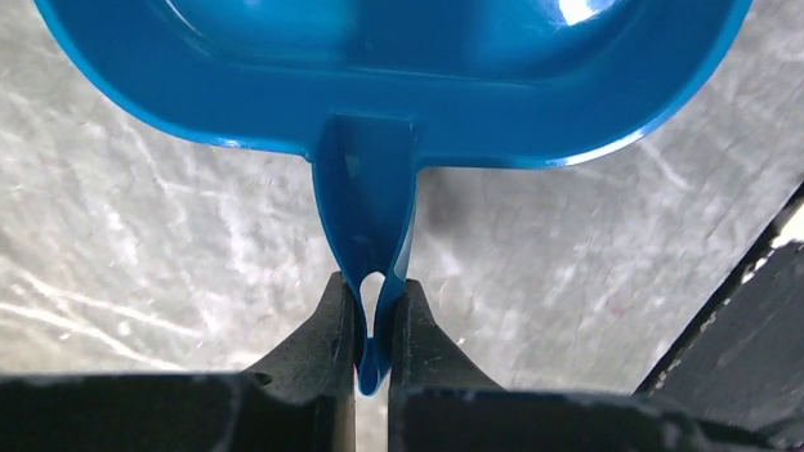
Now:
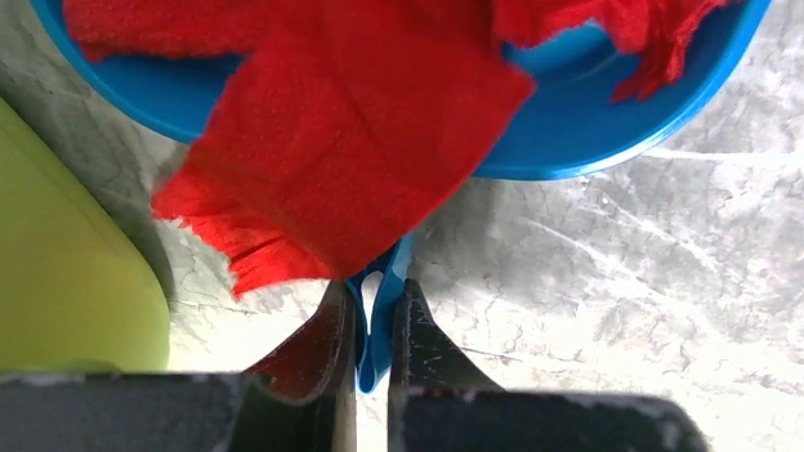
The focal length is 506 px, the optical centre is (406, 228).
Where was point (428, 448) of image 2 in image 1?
on the gripper
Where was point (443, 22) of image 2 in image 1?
out of view
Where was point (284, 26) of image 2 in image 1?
out of view
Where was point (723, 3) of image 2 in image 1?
moved
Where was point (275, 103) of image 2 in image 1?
out of view
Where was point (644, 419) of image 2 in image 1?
on the gripper
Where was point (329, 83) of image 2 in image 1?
out of view
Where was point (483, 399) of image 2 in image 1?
on the gripper
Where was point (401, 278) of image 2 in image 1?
on the gripper
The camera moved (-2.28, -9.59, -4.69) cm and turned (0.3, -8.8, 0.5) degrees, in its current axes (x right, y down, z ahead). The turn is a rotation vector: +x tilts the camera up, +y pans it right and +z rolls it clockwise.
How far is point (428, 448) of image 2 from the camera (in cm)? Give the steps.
Same point in image 1: it moves with the camera, so can't triangulate
Depth ≈ 2.9 cm
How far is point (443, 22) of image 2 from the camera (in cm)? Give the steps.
Same point in image 1: out of view, so can't triangulate
Depth ≈ 8.4 cm
